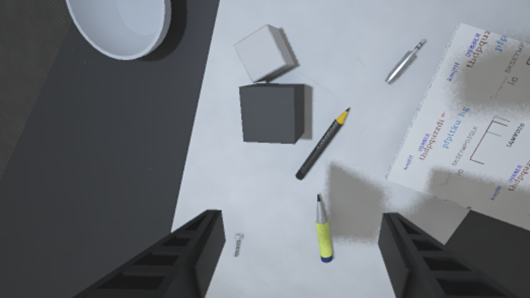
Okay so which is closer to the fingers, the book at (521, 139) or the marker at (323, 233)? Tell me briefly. The marker is nearer.
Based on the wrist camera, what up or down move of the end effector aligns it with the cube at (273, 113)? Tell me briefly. You need 0.6 inches up.
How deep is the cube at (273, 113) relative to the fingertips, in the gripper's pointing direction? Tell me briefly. 5.3 inches in the pointing direction.
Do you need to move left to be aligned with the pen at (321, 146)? No
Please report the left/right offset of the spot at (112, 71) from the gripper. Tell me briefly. 8.2 inches to the left to line up with the spot at (112, 71).
